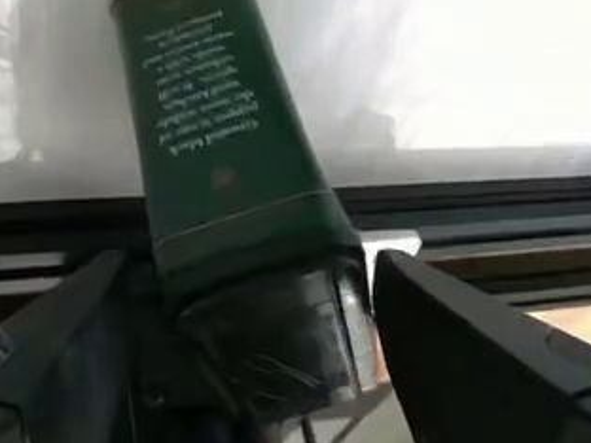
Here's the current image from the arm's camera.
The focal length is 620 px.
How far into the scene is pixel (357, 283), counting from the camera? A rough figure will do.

roughly 95 mm

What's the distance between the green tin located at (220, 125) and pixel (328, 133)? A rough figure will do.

roughly 90 mm

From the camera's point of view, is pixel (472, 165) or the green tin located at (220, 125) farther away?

pixel (472, 165)

